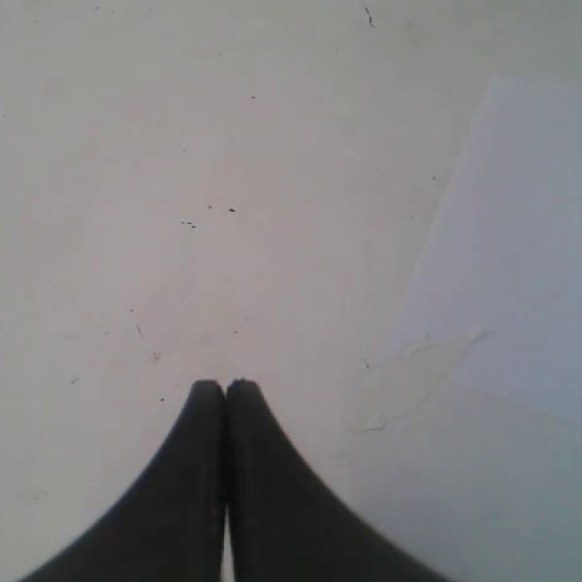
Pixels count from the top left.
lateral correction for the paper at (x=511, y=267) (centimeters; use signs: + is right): +13.4
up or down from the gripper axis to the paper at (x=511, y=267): down
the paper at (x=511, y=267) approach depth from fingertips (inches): 6.2
